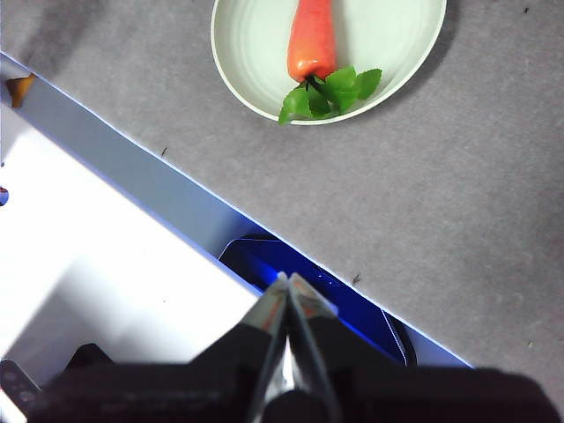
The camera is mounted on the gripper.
| the green plate seen at 389,40 vs the spot at 541,351 closest | The spot at 541,351. |
| depth at the carrot seen at 314,40 | 31.4 cm. |
| farther one between the spot at 542,59 and the spot at 159,145 | The spot at 159,145. |
